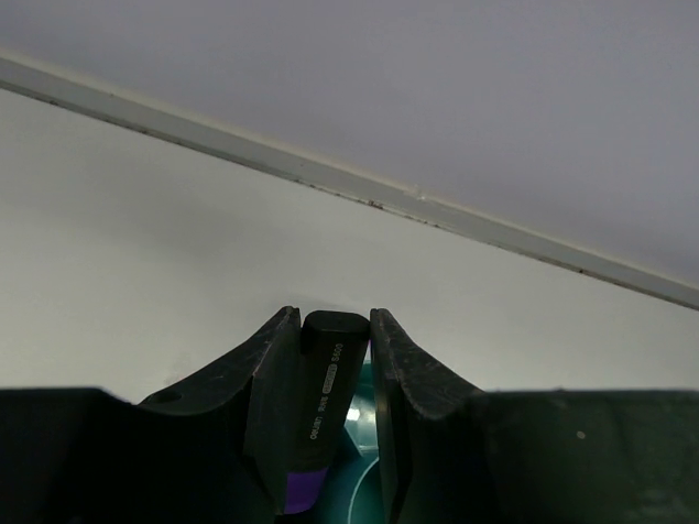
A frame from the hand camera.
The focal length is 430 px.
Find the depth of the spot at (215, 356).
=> 29.5 cm
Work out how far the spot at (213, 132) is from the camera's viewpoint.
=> 38.1 cm
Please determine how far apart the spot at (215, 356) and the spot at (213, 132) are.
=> 20.0 cm
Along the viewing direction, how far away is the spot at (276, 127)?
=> 38.2 cm
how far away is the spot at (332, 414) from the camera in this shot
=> 14.7 cm
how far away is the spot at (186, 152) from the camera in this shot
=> 35.5 cm
